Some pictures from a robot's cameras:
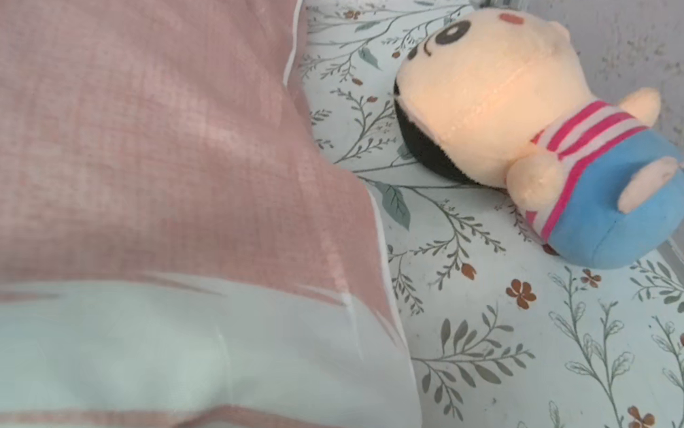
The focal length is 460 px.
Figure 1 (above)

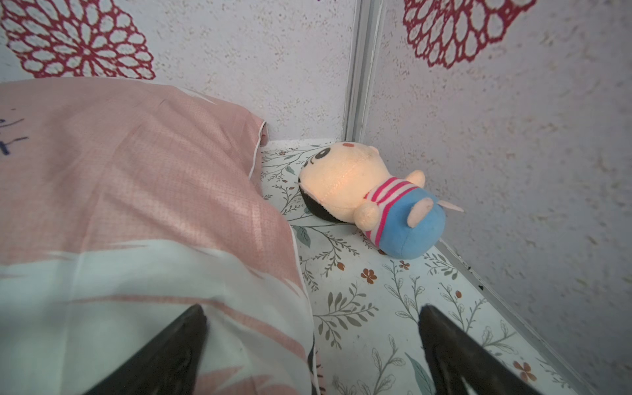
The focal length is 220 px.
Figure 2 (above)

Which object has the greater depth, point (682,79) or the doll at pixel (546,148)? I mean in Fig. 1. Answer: point (682,79)
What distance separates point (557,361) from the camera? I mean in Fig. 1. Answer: around 8.6 inches
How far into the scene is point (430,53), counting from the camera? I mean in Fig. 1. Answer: around 9.8 inches
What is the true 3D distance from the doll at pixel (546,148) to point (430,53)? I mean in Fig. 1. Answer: around 3.1 inches
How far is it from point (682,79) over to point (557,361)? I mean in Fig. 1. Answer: around 8.9 inches
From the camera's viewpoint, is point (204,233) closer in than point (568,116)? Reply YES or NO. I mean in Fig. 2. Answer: YES
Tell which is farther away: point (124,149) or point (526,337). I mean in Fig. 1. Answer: point (526,337)
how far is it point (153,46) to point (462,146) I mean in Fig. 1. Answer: around 5.9 inches
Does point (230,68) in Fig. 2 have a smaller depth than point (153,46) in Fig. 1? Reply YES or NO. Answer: NO
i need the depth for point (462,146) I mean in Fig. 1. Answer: around 9.5 inches
